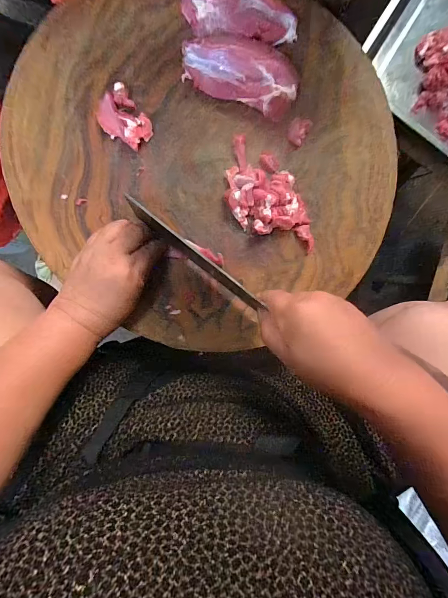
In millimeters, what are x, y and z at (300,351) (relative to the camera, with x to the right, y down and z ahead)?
(62, 43, 266)

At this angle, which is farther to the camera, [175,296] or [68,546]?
[175,296]

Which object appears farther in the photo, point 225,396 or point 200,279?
point 200,279

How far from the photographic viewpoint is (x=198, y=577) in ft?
0.547

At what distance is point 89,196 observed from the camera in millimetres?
377

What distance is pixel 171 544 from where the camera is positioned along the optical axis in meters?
0.176

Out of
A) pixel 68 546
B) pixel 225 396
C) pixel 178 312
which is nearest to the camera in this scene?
pixel 68 546

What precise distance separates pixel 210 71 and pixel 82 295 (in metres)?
0.288

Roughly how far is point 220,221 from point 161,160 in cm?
9.9

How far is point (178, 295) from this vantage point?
15.32 inches

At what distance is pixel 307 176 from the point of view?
0.408 metres

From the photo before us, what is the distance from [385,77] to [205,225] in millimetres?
417

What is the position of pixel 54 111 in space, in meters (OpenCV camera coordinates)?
(-0.191, -0.211, 0.369)

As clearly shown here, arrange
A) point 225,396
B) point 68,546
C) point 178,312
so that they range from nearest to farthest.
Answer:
point 68,546
point 225,396
point 178,312

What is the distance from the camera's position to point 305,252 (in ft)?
1.336

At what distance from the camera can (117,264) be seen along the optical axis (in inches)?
12.20

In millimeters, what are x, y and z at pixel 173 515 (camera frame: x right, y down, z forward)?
(-29, 124, 188)

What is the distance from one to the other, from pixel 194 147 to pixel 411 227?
593 millimetres

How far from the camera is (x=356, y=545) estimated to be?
0.619 ft

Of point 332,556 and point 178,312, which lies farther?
point 178,312

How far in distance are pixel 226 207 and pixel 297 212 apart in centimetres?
8.7

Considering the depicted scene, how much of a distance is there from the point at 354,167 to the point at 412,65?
272mm

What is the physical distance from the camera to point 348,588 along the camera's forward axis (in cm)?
17.1
